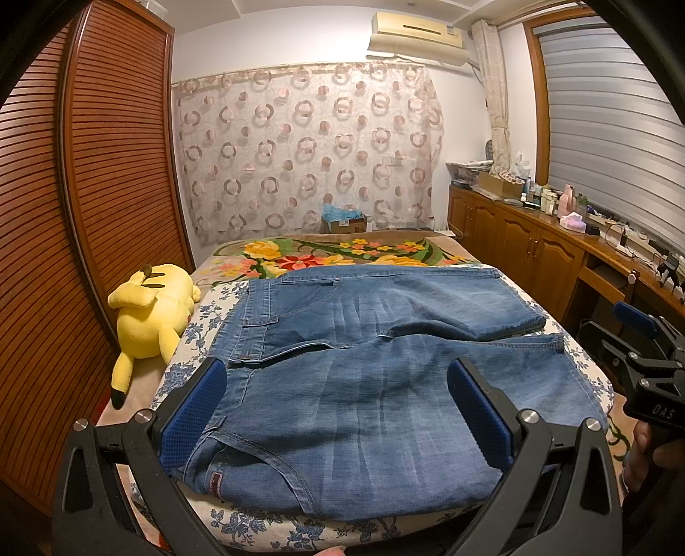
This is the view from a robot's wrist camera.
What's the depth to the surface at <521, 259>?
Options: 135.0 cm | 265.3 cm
135.0 cm
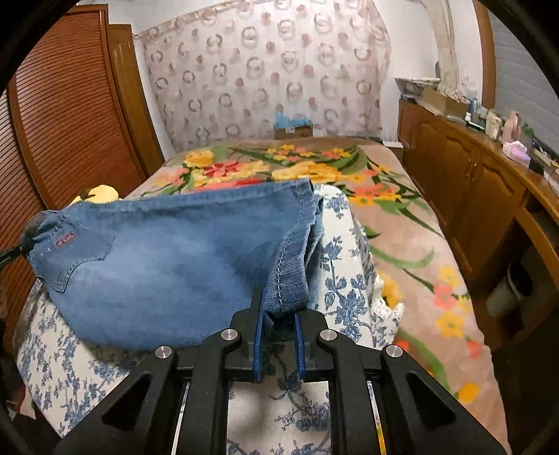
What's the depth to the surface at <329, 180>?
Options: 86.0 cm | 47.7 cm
86.0 cm
